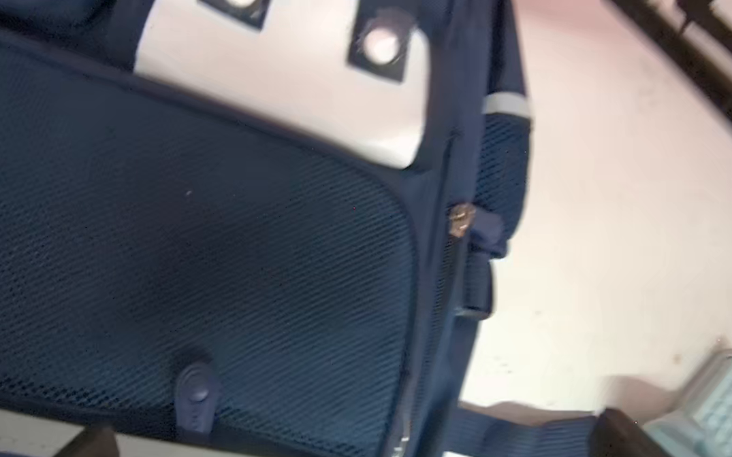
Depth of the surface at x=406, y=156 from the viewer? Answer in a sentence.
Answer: From the viewpoint of this photo, the surface at x=406, y=156 is 193mm away.
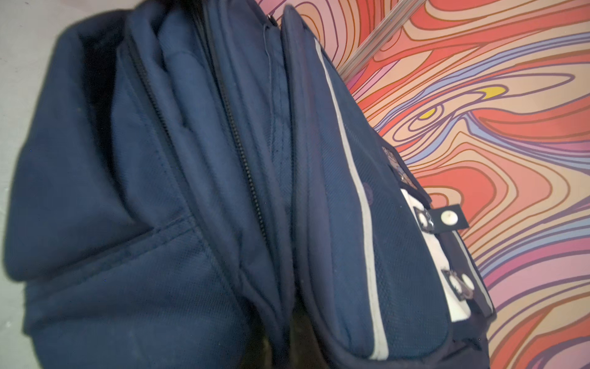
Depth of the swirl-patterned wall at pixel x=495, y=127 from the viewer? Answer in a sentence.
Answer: From the viewpoint of this photo, the swirl-patterned wall at pixel x=495, y=127 is 399mm away.
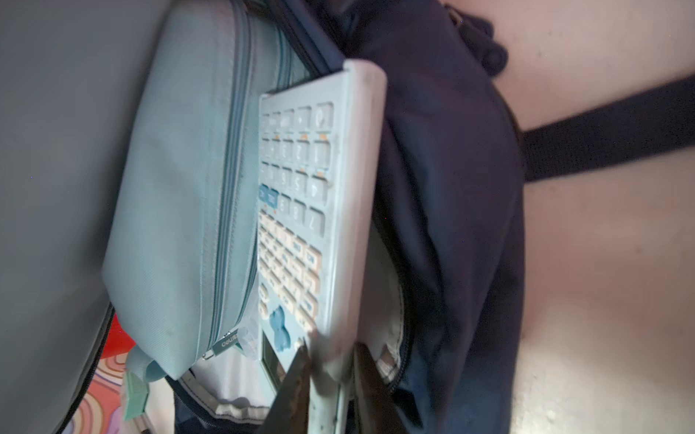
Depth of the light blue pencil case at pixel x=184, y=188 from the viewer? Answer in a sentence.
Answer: From the viewpoint of this photo, the light blue pencil case at pixel x=184, y=188 is 130mm away.
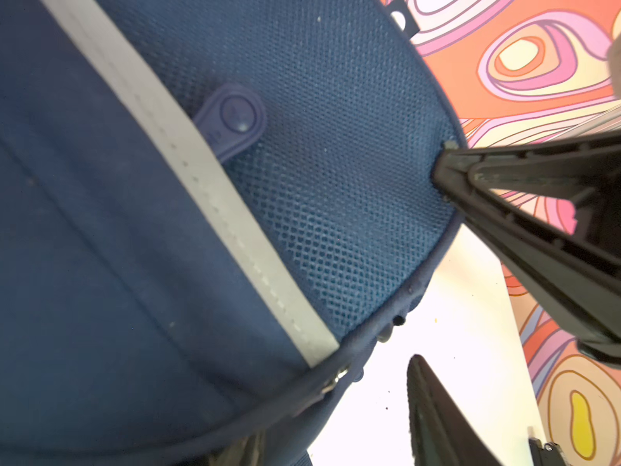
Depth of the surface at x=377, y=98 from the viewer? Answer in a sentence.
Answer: From the viewpoint of this photo, the surface at x=377, y=98 is 104mm away.
